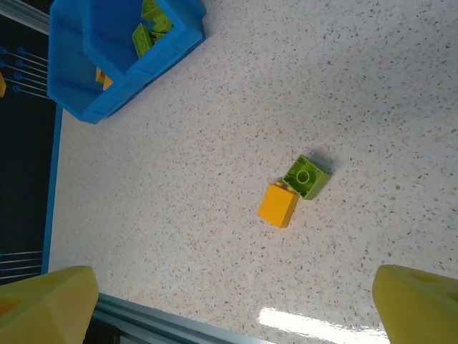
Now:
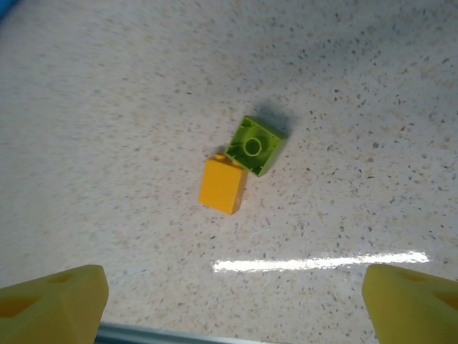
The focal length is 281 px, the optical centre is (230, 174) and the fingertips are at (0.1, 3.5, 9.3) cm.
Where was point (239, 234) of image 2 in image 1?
[284, 247]
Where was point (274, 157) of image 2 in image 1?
[319, 188]
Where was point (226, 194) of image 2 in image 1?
[279, 211]
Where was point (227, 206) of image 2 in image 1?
[278, 220]
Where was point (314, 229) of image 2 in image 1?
[344, 250]
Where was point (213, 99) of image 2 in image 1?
[281, 144]
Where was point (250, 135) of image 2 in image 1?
[303, 169]
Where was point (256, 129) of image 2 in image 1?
[307, 165]
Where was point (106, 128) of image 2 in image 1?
[201, 157]
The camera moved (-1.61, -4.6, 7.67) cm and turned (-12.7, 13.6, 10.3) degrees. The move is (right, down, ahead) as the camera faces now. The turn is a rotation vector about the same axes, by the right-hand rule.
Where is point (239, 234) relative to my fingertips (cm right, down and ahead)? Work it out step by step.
In image 1: (284, 247)
Lens distortion: small
With the camera's turn undone = (284, 247) rotated by (12.7, -13.6, -10.3) degrees = (222, 178)
Disparity in y = 178 − 234 = -56 px
Pixels from centre = 178 − 174 = 4 px
Depth = (focal length × move down − pixels from centre × move ahead) / disparity = (281 × (-4.6) − 4 × 7.67) / (-56) = (-1292.6 − 30.68) / (-56) = -1323.28 / (-56) = 23.6 cm
Right of the camera = (x − centre x) × depth / focal length = (239 − 230) × 23.6 / 281 = 0.8 cm
Down from the camera = (y − centre y) × depth / focal length = (234 − 174) × 23.6 / 281 = 5.0 cm
From the fingertips = (right, down, depth) − fingertips = (0.8, 5.0, 23.6) − (0.1, 3.5, 9.3) = (0.7, 1.5, 14.3) cm
Between the fingers? no
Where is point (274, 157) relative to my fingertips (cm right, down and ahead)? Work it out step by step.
In image 1: (319, 188)
Lens distortion: small
With the camera's turn undone = (319, 188) rotated by (12.7, -13.6, -10.3) degrees = (246, 116)
Disparity in y = 116 − 157 = -41 px
Pixels from centre = 116 − 174 = -58 px
Depth = (focal length × move down − pixels from centre × move ahead) / disparity = (281 × (-4.6) − (-58) × 7.67) / (-41) = (-1292.6 − (-444.86)) / (-41) = -847.74 / (-41) = 20.7 cm
Right of the camera = (x − centre x) × depth / focal length = (274 − 230) × 20.7 / 281 = 3.2 cm
Down from the camera = (y − centre y) × depth / focal length = (157 − 174) × 20.7 / 281 = -1.3 cm
From the fingertips = (right, down, depth) − fingertips = (3.2, -1.3, 20.7) − (0.1, 3.5, 9.3) = (3.1, -4.8, 11.4) cm
Between the fingers? no
